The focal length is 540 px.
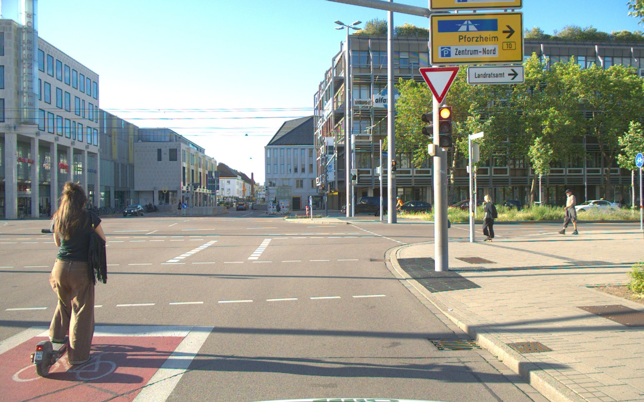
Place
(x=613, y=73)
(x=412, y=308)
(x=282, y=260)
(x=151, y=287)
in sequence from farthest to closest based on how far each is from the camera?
1. (x=613, y=73)
2. (x=282, y=260)
3. (x=151, y=287)
4. (x=412, y=308)

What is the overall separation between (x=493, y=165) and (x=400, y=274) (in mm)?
60317

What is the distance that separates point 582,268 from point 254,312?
6.99 meters

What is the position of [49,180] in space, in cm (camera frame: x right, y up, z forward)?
(-3885, 228, 7578)

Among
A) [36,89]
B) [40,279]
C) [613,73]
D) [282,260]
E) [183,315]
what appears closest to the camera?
[183,315]

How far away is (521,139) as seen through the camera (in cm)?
5641

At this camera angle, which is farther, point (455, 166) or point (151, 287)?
point (455, 166)

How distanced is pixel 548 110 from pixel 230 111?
36.2m

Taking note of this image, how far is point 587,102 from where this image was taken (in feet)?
210

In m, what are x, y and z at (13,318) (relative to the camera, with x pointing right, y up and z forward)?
(-3.94, -1.45, 6.82)

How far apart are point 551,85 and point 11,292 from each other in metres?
59.5

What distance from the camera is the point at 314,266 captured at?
39.9 feet

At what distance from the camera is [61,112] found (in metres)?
72.5

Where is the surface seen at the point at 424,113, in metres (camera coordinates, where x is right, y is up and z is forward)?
(10.42, 8.68, 58.10)

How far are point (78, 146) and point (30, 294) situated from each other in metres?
76.4

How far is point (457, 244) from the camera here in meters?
17.4

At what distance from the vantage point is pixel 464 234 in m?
22.7

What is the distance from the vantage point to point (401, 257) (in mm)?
13981

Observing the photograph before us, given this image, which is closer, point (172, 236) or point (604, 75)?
point (172, 236)

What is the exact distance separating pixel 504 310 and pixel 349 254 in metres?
7.43

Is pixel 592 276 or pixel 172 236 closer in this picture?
pixel 592 276

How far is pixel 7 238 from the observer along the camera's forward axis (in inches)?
815

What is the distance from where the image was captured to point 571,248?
1518 cm
